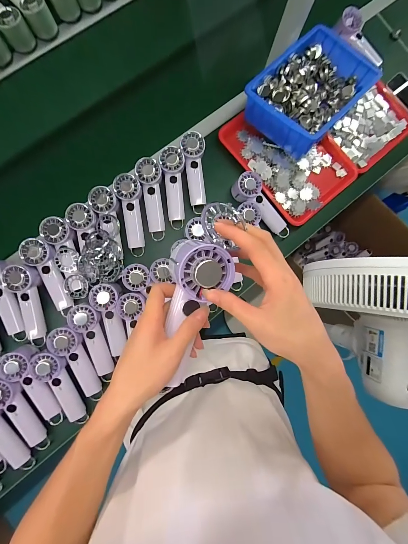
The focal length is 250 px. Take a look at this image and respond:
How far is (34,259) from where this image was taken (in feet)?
1.885

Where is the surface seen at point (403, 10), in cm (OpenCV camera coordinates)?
(66.9, -87.6, 84.3)

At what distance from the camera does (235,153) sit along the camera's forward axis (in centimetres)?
67.2

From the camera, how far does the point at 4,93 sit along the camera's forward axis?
2.294 feet

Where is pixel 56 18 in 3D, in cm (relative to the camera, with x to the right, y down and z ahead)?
(-40.4, -69.4, 68.8)

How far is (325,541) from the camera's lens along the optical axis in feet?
0.619

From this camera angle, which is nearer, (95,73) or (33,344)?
(33,344)

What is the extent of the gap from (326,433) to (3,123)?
1.037 metres

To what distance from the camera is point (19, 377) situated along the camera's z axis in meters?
0.555

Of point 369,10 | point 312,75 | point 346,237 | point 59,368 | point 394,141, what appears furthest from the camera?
point 346,237

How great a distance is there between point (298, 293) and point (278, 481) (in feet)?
0.591

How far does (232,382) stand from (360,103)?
2.843ft

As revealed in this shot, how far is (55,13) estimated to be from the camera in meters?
0.683

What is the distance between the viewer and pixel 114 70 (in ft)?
2.743

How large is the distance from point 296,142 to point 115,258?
1.677 feet

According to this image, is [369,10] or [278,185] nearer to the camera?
[278,185]

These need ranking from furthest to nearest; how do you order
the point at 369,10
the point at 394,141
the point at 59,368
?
the point at 369,10 → the point at 394,141 → the point at 59,368

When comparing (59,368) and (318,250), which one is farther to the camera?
(318,250)

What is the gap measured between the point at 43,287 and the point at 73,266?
9.3cm

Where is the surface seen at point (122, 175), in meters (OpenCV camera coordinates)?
(-0.194, -0.228, 0.596)

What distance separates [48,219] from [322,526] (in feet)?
2.170

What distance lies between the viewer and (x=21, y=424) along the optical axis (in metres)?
0.563

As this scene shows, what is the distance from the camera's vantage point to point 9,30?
630 millimetres
